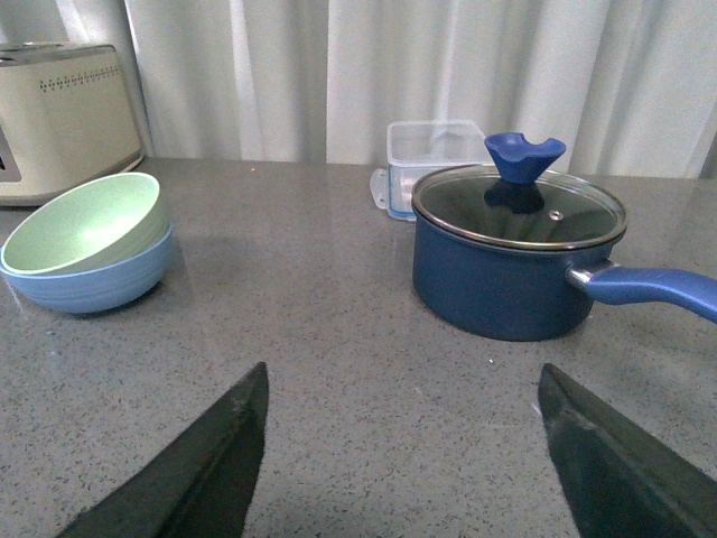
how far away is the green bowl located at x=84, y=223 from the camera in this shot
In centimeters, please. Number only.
42.2

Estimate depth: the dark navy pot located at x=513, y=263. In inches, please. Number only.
12.1

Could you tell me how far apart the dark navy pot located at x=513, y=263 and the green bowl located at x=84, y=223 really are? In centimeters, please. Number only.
38.8

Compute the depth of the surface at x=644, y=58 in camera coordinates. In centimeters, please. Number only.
62.6

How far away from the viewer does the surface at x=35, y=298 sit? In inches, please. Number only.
13.7

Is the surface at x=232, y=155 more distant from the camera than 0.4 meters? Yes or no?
yes

